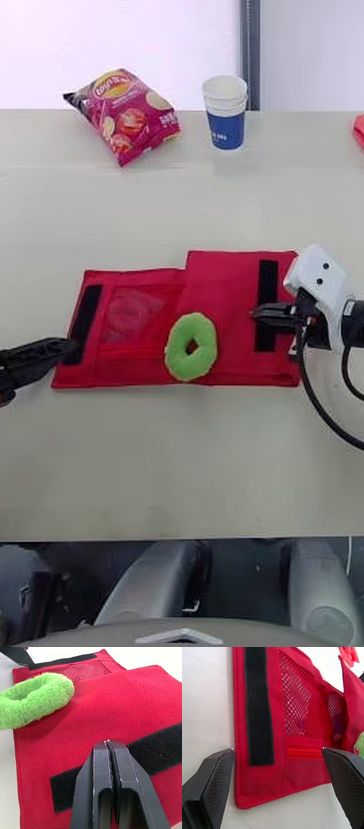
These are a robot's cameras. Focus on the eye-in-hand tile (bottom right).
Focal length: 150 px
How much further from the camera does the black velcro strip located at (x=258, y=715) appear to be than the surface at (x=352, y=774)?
About 4.8 cm.
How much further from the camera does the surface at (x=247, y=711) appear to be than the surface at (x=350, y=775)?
About 4.1 cm.
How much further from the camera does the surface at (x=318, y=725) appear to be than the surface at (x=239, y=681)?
About 7.0 cm.
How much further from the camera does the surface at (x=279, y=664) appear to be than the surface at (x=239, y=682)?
About 3.1 cm.
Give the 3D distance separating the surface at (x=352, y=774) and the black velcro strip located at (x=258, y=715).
About 7.6 cm.
